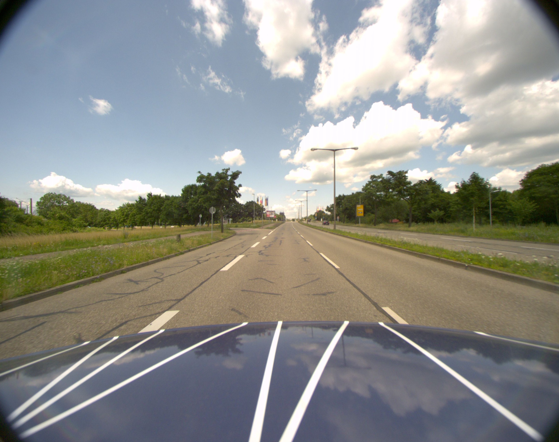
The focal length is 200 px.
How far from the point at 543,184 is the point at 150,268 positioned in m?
46.2

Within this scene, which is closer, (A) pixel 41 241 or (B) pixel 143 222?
(A) pixel 41 241

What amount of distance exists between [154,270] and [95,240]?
11316 millimetres

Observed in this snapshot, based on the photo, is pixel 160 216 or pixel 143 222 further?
pixel 143 222

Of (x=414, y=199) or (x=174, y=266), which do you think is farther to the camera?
(x=414, y=199)

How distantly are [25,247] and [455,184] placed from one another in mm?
62069

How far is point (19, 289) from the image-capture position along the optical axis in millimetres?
4652

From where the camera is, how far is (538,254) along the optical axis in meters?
9.55

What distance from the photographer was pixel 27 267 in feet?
18.4

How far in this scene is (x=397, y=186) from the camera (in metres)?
29.2

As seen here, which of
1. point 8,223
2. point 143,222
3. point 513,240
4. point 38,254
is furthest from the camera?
point 143,222

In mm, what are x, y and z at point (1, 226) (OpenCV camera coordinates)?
(-48890, 506, 34334)

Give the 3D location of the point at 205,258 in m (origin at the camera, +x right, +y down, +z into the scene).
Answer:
(-3.66, 1.73, 9.60)

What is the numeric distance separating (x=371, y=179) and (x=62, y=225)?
7705 cm

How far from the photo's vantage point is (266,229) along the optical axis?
36.7 m

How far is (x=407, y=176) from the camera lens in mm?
28522

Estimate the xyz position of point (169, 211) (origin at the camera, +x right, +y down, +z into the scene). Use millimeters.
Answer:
(-32785, -3447, 57729)

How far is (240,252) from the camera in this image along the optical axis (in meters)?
11.0

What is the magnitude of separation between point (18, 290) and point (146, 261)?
12.6 feet

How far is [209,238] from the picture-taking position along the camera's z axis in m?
17.4

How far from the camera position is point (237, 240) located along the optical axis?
18423 mm

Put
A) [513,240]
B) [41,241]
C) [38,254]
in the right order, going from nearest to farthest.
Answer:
1. [38,254]
2. [41,241]
3. [513,240]

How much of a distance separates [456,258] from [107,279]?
451 inches
